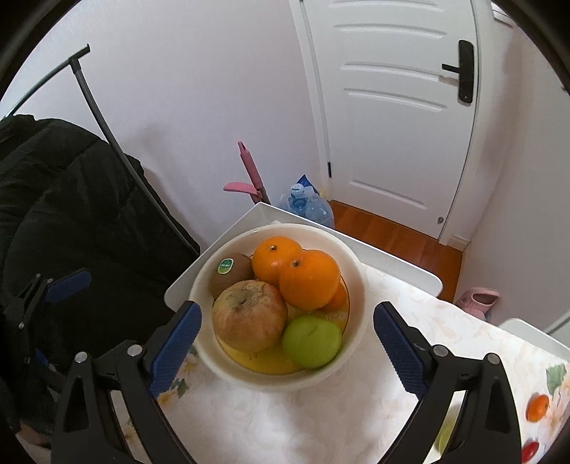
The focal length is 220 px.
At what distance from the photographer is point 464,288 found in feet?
2.498

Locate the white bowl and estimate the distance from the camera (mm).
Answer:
[356, 286], 217 mm

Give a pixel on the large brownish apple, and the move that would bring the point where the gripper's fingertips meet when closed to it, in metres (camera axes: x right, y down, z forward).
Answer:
[249,316], offset (-0.030, 0.023, 0.041)

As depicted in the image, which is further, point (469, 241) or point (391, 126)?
point (469, 241)

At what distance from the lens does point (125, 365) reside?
0.173ft

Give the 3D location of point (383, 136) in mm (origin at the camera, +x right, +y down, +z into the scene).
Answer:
(472, -516, 891)

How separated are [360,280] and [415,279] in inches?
2.67

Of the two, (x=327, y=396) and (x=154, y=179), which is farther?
(x=154, y=179)

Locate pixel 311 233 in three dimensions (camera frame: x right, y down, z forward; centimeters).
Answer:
(3.2, -1.2, 26.6)

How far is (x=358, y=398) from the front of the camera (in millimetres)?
163

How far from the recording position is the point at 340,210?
4.560 feet

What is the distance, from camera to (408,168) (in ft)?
3.032

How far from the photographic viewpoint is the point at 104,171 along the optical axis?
1.127 feet

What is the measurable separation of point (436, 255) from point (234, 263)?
1.210 metres

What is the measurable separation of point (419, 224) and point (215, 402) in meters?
1.300

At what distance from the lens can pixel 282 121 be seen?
889 mm

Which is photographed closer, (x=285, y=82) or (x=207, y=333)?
(x=207, y=333)

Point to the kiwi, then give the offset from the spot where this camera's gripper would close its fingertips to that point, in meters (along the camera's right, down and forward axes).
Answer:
[230, 273], offset (-0.062, -0.003, 0.108)

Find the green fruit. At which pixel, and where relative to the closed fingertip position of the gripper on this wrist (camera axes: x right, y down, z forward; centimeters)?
(312, 343), offset (2.1, 4.4, 3.5)

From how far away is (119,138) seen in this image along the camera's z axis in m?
0.416

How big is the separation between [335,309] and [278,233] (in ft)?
0.404
